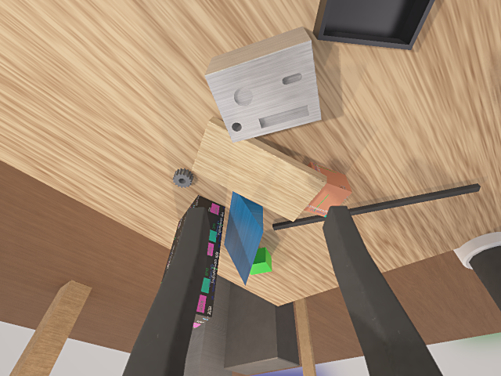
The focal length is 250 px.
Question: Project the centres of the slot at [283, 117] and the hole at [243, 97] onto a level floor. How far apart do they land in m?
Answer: ~0.040 metres.

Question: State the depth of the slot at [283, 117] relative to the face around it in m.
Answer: ~0.008 metres.

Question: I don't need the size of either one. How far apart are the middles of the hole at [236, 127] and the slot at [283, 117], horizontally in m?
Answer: ~0.044 metres.

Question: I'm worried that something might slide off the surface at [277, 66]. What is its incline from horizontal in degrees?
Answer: ~0 deg.

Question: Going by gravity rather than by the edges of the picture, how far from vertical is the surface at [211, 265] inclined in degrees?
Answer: ~0 deg.

